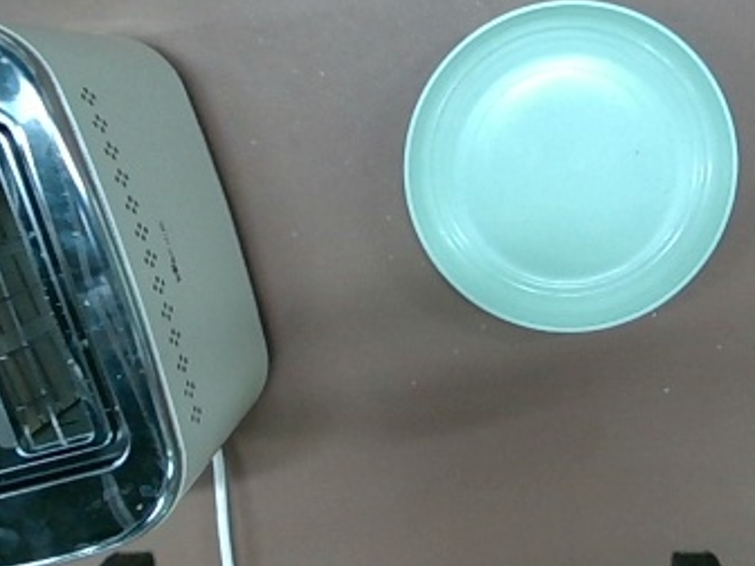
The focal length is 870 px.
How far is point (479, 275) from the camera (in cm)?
54.5
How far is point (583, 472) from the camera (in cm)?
58.0
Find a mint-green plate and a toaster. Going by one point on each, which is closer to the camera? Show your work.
Mint-green plate: pixel (571, 162), depth ≈ 53.8 cm
Toaster: pixel (162, 254), depth ≈ 42.4 cm
Compare the depths: 42.4 < 53.8
Answer: toaster
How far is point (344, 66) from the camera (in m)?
0.54
